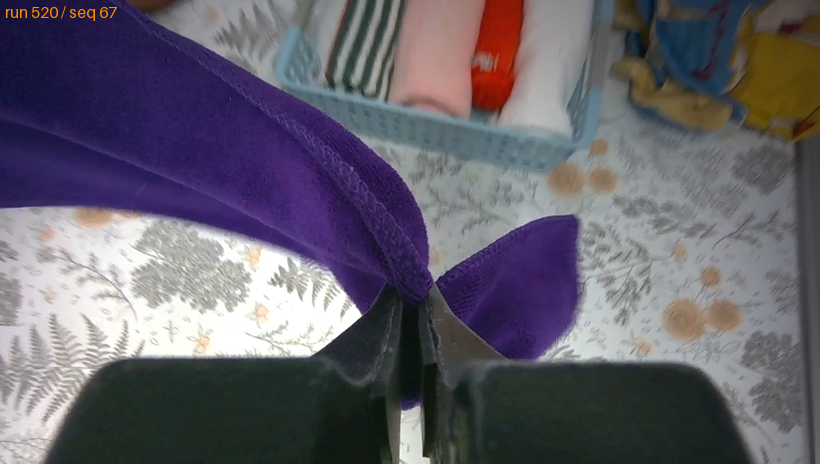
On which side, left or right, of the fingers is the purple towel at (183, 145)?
Left.
